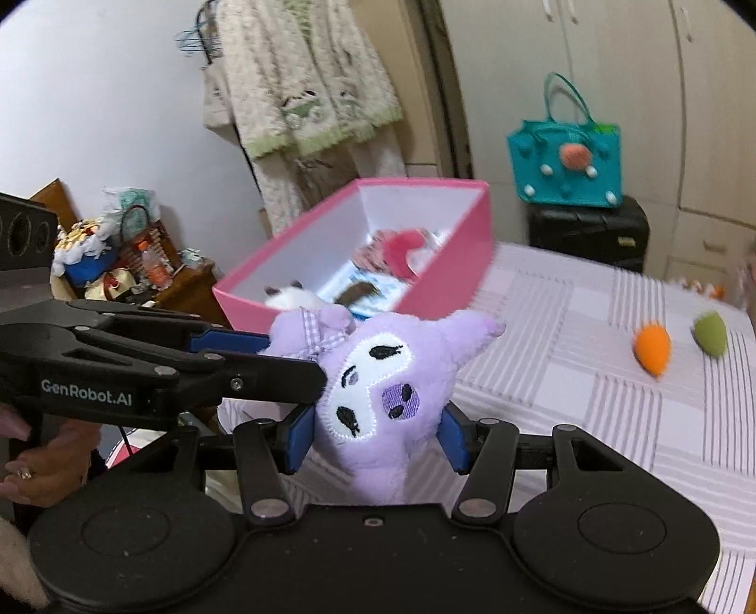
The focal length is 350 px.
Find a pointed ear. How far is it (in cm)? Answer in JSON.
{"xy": [468, 331], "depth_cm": 15.5}
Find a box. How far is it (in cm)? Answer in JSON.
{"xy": [321, 242], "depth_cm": 45.0}
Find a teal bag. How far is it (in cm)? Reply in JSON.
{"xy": [539, 154], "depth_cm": 72.2}
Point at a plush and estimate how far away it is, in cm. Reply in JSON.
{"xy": [392, 371], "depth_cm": 14.1}
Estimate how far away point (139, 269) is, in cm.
99.0
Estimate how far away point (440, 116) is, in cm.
109.0
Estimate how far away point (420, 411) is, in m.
0.14
